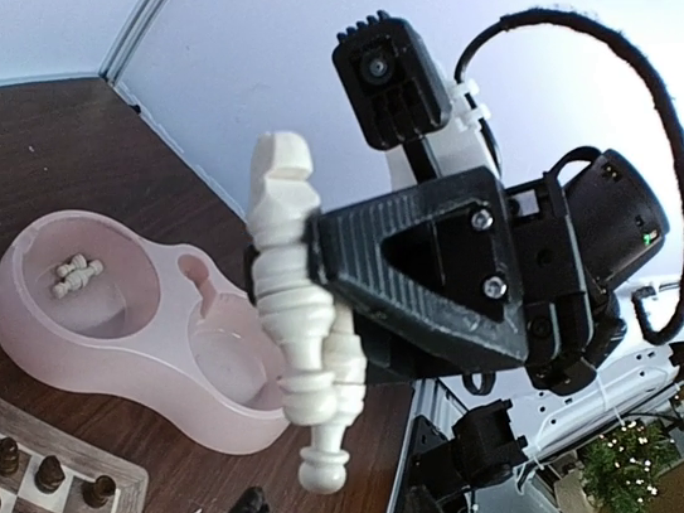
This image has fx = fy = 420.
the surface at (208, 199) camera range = 564mm.
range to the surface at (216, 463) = 319mm.
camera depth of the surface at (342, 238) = 85mm.
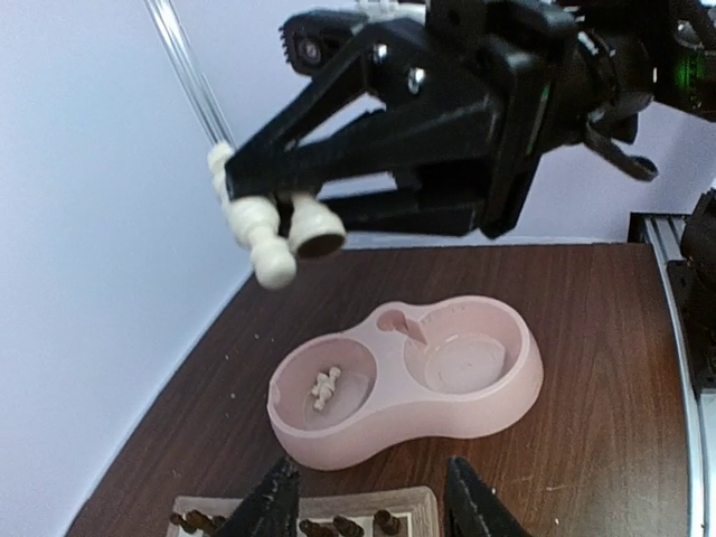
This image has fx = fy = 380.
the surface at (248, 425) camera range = 434mm.
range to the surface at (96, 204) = 478mm.
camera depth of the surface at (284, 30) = 163mm.
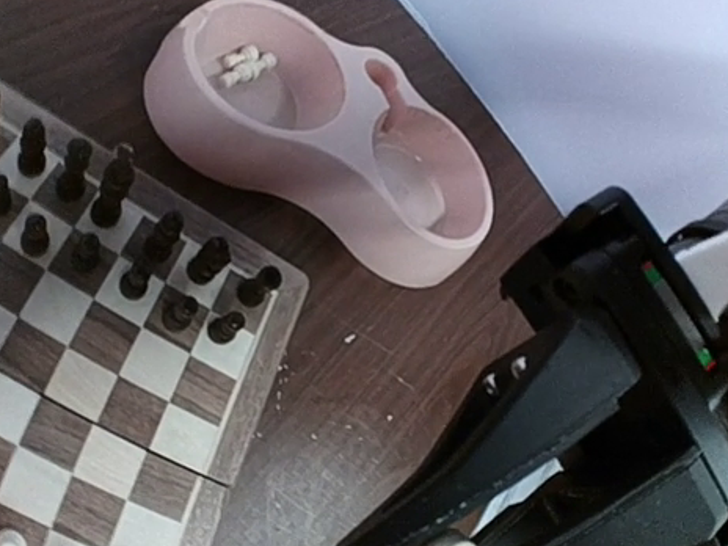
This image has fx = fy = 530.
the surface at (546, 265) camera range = 130mm.
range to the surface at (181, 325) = 272mm.
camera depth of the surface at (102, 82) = 325mm.
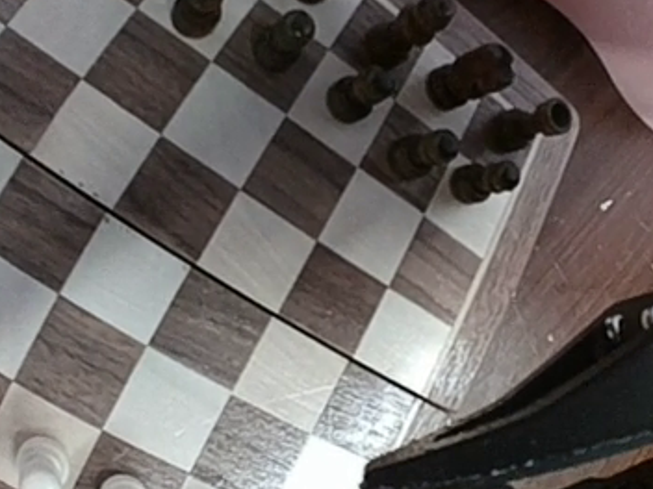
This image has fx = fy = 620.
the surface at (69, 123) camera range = 177mm.
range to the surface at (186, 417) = 187mm.
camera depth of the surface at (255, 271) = 198mm.
